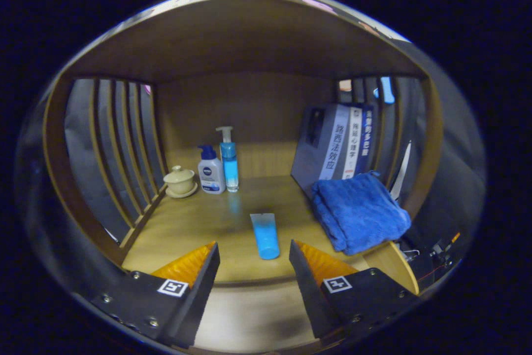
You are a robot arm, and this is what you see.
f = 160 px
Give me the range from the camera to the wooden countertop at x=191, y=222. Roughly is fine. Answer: 30 centimeters
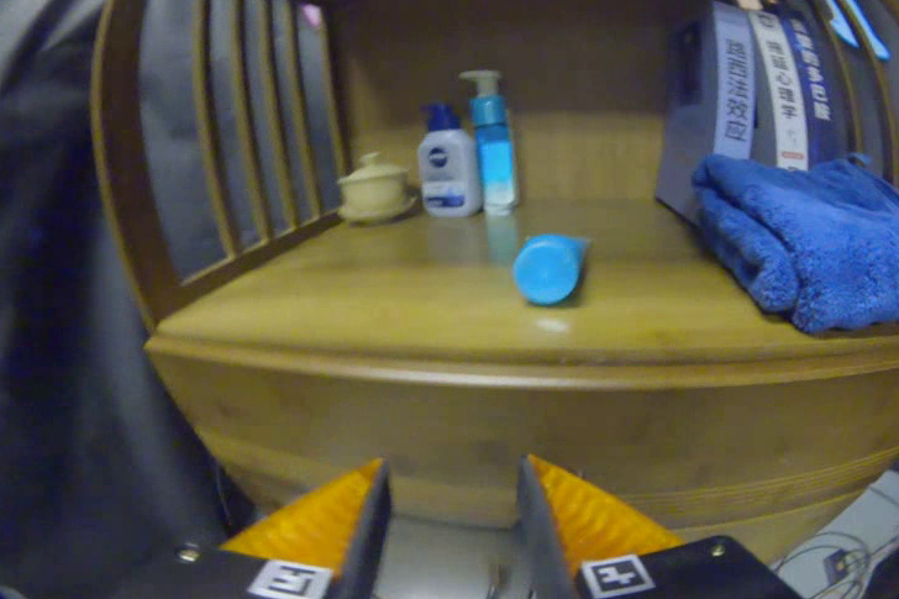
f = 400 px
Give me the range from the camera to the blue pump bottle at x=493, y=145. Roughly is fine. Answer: 37 centimeters
